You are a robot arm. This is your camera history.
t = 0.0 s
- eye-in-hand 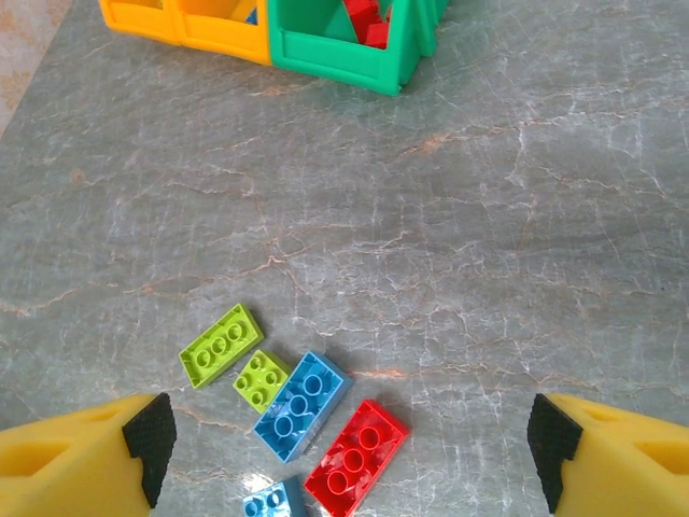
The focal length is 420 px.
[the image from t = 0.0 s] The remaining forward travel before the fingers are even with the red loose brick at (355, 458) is 105 mm.
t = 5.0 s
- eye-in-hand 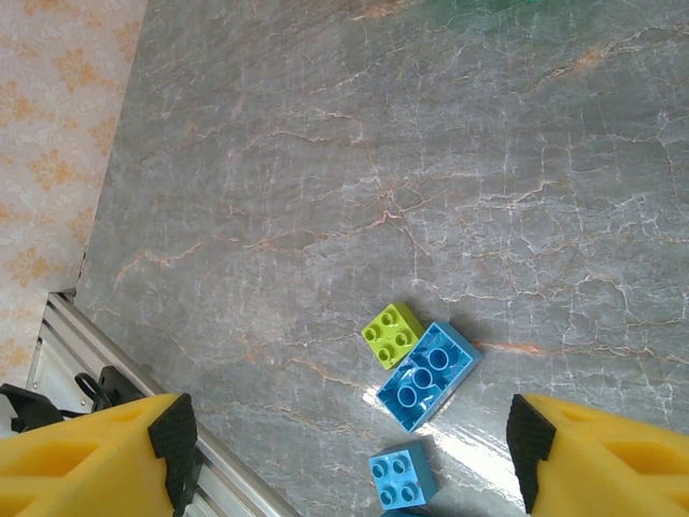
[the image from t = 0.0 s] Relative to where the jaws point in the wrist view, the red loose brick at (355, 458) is 149 mm down.
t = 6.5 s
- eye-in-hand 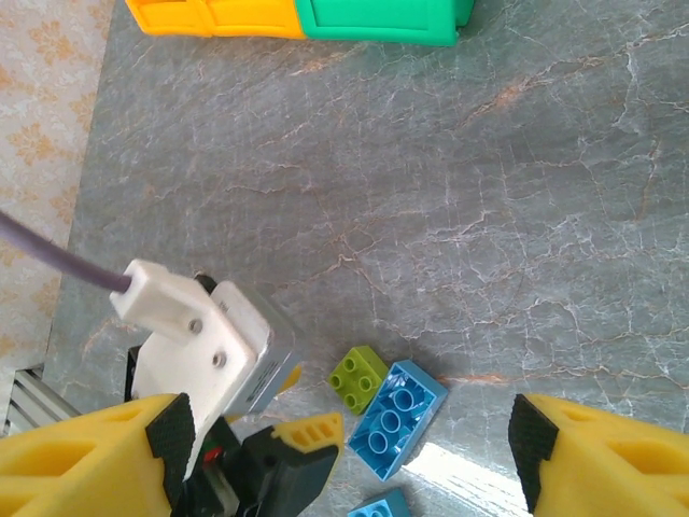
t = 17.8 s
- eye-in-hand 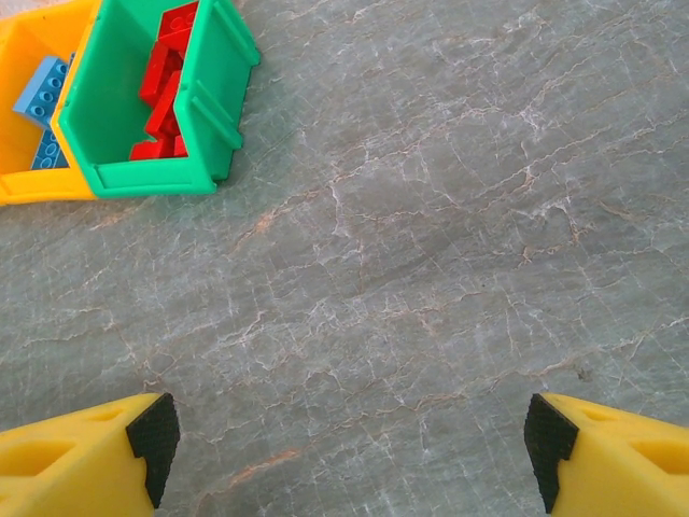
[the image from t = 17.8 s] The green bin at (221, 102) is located 312 mm from the end effector's fingertips.
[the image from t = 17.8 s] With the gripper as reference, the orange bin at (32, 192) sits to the left.
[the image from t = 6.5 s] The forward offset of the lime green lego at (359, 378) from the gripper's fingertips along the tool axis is 138 mm.
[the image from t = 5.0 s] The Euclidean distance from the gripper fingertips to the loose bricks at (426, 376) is 180 mm.
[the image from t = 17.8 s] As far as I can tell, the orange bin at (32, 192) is 383 mm from the camera.
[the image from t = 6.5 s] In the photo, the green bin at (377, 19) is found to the right of the gripper.
